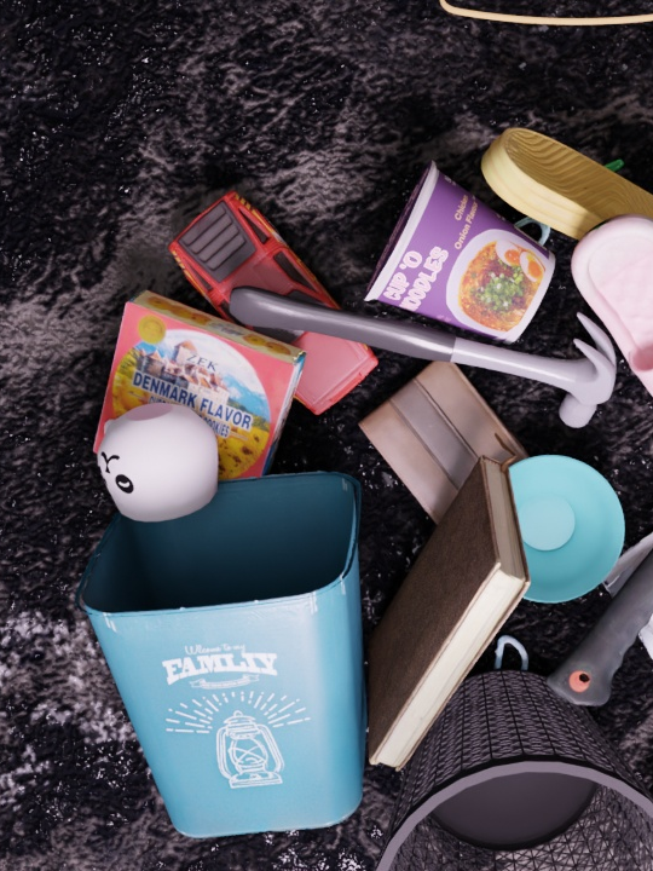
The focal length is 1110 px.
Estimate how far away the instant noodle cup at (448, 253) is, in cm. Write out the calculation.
Endpoints: (395, 229), (542, 300)
Real size ≈ 13.1 cm
Size in the image = √((542 - 395)² + (300 - 229)²) = 163 px
Distance = focal length × real size / size in the image = 1110 × 13.1 / 163 = 89.2 cm
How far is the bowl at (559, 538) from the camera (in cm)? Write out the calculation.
Endpoints: (562, 455), (562, 603)
Real size ≈ 12.4 cm
Size in the image = 603 - 455 = 148 px
Distance = focal length × real size / size in the image = 1110 × 12.4 / 148 = 93.0 cm
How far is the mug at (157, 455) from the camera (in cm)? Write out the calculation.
Endpoints: (97, 463), (219, 463)
Real size ≈ 9.6 cm
Size in the image = 219 - 97 = 122 px
Distance = focal length × real size / size in the image = 1110 × 9.6 / 122 = 87.3 cm
